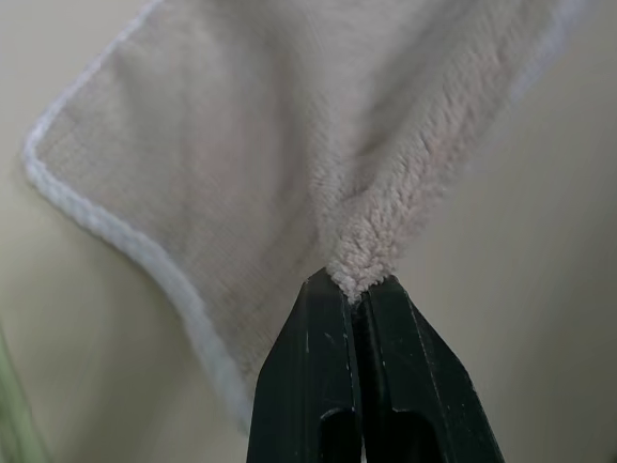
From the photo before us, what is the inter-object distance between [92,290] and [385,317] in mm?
141

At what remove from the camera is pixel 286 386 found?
0.06 meters

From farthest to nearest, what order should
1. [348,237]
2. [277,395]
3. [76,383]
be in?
[76,383], [348,237], [277,395]

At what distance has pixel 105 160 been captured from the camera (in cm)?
18.4

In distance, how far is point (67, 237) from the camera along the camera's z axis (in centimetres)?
17.9

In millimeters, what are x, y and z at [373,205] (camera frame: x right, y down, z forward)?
(13, -5, 83)

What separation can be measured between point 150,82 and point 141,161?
42 mm

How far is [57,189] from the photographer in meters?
0.18

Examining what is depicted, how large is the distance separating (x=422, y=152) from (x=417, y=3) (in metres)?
0.11

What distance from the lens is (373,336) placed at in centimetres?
6.8

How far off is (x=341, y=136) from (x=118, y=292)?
0.354 ft

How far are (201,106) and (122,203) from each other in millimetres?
53

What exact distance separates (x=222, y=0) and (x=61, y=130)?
9.7cm

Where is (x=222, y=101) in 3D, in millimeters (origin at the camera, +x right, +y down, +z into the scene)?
(-36, -56, 181)

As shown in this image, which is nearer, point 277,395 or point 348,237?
point 277,395

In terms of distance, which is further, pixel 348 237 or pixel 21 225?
pixel 21 225

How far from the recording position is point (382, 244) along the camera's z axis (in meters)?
0.08

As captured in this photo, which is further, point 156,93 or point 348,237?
point 156,93

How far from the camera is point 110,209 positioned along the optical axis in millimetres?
175

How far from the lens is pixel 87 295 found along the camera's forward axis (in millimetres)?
169

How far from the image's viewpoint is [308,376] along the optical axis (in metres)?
0.06

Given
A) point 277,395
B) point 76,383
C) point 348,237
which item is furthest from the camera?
point 76,383

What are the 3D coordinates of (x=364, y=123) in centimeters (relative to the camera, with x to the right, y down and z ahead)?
(1.7, -3.3, 12.8)
